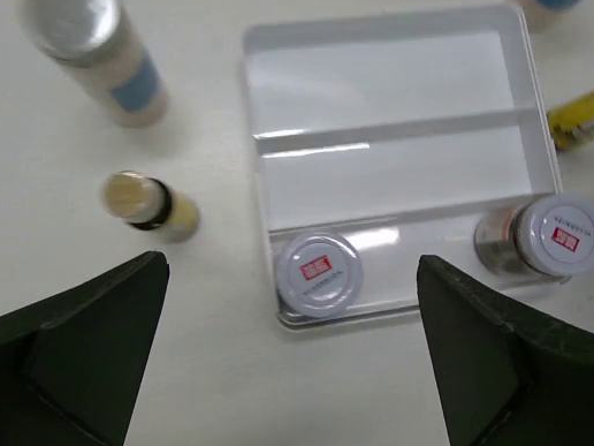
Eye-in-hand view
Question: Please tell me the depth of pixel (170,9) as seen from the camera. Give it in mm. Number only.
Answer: 427

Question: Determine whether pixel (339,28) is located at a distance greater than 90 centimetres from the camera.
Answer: Nope

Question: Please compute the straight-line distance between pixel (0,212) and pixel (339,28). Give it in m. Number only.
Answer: 0.352

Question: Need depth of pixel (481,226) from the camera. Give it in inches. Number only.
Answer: 16.5

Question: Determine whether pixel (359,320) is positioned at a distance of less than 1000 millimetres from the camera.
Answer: Yep

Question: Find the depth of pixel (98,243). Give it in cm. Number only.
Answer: 40.4

